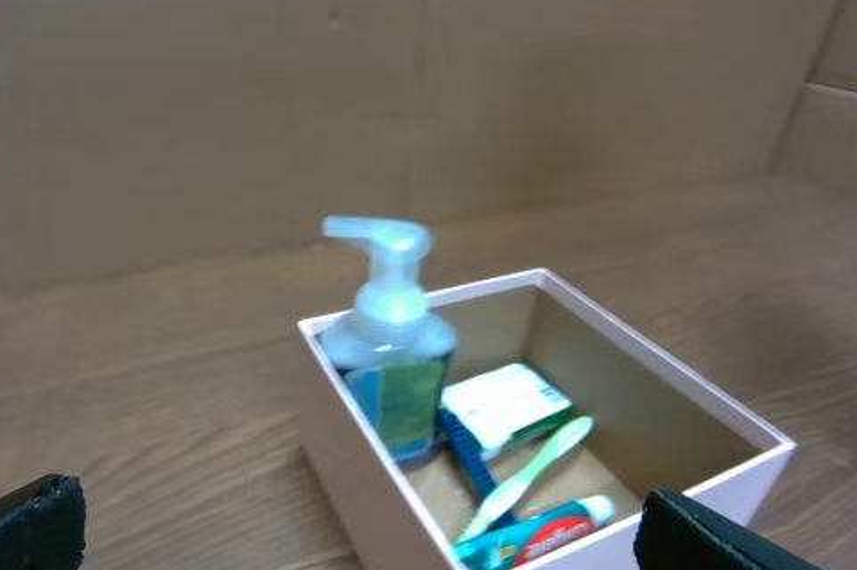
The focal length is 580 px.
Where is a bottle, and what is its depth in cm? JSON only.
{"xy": [389, 341], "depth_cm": 32.2}
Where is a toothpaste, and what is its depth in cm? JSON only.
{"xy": [519, 544], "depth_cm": 30.7}
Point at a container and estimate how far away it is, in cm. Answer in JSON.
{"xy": [682, 440], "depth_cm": 33.3}
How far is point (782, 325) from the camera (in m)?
0.550
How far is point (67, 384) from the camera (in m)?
0.448
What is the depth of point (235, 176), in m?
0.585
